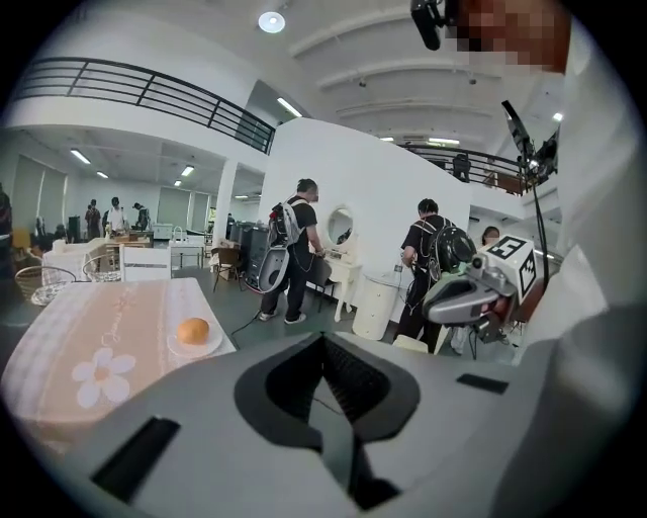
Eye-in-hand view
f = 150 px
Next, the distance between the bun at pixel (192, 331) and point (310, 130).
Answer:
Around 3.69 metres.
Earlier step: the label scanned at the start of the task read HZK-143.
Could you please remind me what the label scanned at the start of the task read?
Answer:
HZK-143
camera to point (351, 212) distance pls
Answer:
Around 2.25 metres.
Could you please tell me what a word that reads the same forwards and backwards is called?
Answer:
A palindrome
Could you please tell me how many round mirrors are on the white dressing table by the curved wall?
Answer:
One mirror
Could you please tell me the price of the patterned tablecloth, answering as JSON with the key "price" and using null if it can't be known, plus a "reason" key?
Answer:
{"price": null, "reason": "The price of the tablecloth can't be told from the photo."}
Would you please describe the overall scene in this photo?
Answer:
This is a large, bright indoor space with white walls, a curved partition and an upper level with dark railings. Several people are standing around, including two in dark clothes wearing gear on their backs near a white dressing table. In the foreground, a gripper is next to a table with a patterned cloth and a plate of food.
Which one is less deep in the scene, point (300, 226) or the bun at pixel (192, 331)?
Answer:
The bun at pixel (192, 331).
